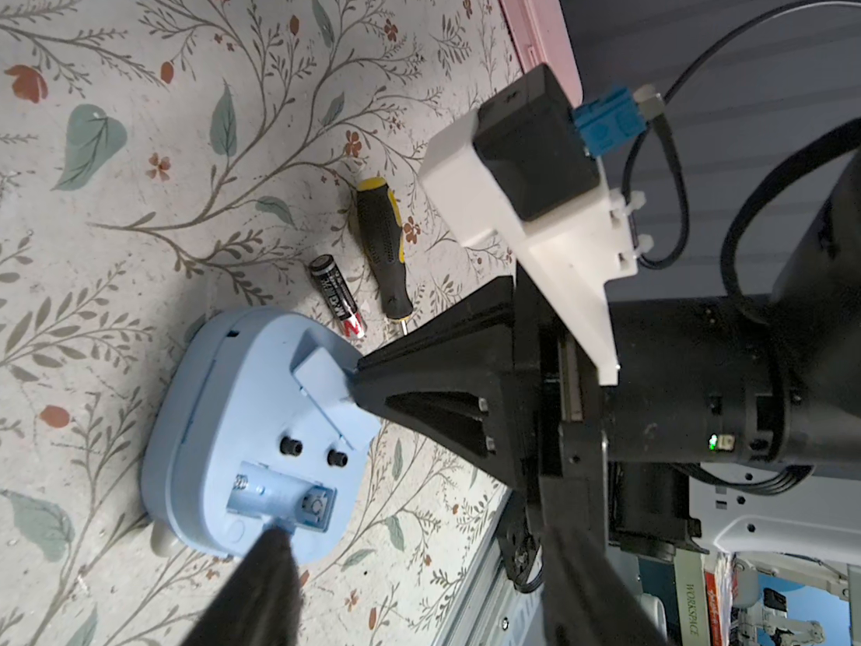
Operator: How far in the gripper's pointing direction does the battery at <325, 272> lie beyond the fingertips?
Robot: 0.174 m
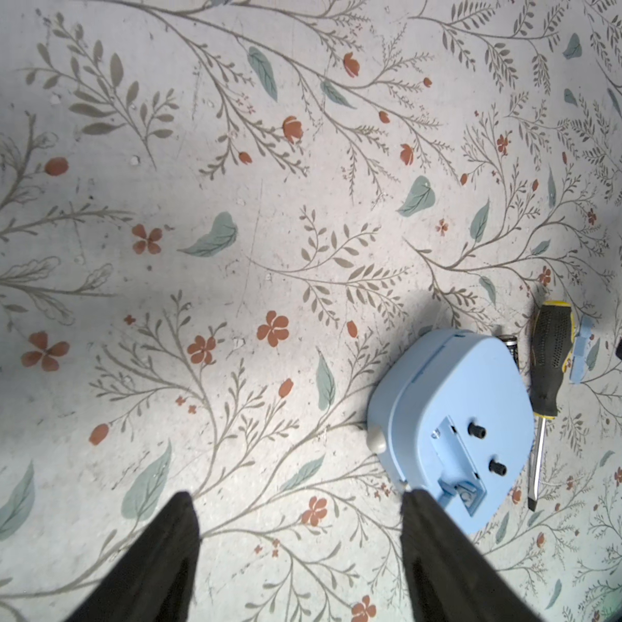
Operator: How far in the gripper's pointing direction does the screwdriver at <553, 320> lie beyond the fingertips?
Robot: 0.160 m
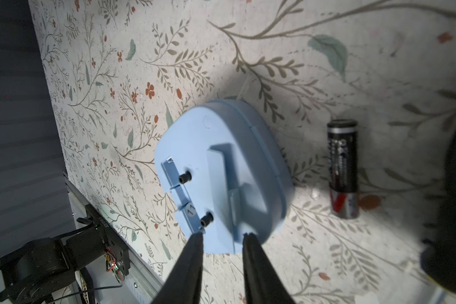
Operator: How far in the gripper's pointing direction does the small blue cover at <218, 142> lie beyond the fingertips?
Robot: 0.028 m
